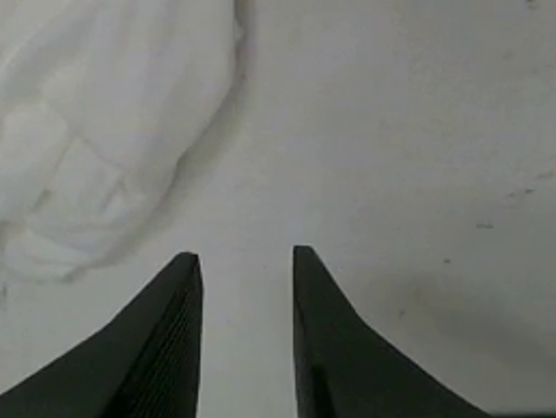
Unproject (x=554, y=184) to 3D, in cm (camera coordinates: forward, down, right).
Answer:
(17.4, -0.5, 5.7)

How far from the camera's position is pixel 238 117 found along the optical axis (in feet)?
0.705

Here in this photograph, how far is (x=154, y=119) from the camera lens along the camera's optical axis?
23.0cm

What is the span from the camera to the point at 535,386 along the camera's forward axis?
0.181 meters

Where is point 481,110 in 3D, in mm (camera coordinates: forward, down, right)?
(181, -21, 44)

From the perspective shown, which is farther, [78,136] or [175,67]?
[78,136]

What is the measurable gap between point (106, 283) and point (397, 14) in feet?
0.379

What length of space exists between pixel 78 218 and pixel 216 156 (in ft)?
0.178

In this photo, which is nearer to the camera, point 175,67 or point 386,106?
point 386,106

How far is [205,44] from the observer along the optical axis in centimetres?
21.8

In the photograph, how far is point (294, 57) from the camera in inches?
8.04

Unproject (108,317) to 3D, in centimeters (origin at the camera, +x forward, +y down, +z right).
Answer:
(24.7, 3.1, -4.9)

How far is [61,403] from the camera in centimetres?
8.4

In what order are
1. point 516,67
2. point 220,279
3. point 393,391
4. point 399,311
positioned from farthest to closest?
1. point 220,279
2. point 399,311
3. point 516,67
4. point 393,391

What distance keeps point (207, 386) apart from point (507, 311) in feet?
0.283

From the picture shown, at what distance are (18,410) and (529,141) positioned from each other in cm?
12.6

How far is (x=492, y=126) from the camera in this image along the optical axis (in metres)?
0.180

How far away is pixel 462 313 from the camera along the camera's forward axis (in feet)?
0.619

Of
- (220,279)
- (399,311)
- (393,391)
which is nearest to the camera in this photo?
(393,391)

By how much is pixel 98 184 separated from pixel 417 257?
99mm

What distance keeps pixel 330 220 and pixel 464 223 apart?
0.110 ft

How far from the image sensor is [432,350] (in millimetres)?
193

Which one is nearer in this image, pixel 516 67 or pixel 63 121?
pixel 516 67
